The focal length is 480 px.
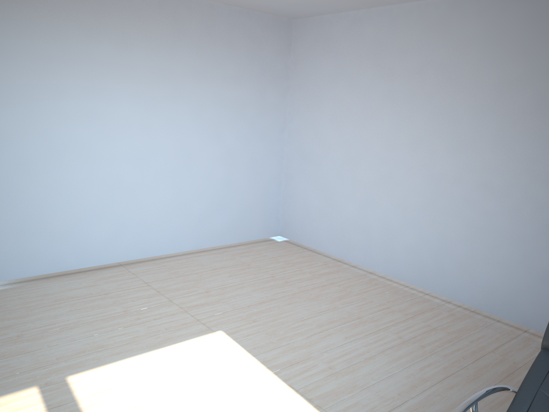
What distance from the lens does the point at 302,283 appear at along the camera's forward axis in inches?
199

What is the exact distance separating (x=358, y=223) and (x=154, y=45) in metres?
3.01

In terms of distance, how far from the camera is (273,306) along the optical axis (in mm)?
4438

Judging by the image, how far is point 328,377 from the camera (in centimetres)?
330

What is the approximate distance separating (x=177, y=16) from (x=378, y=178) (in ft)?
9.25

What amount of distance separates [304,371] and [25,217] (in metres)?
3.04

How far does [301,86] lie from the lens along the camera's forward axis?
6.15m

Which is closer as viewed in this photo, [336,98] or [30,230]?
[30,230]

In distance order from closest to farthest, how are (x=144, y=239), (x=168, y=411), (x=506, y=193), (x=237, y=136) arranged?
(x=168, y=411) → (x=506, y=193) → (x=144, y=239) → (x=237, y=136)

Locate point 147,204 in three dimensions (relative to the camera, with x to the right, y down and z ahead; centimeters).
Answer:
(-142, -2, 533)

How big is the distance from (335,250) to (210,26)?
304cm

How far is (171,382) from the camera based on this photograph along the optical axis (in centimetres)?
313

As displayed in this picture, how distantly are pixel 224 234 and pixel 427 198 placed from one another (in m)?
2.56

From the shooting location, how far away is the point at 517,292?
167 inches

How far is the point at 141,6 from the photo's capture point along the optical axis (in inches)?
191

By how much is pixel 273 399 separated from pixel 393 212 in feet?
9.19

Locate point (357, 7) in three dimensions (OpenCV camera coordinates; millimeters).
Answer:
(915, -2174, 5219)

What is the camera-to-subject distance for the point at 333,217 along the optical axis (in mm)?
5898

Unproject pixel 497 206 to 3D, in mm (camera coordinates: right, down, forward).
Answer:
(2031, 7, 4324)

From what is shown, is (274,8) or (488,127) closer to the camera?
(488,127)

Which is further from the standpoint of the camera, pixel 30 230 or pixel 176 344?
pixel 30 230

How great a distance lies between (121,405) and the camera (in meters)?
2.87

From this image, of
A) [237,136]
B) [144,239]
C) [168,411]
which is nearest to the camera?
[168,411]
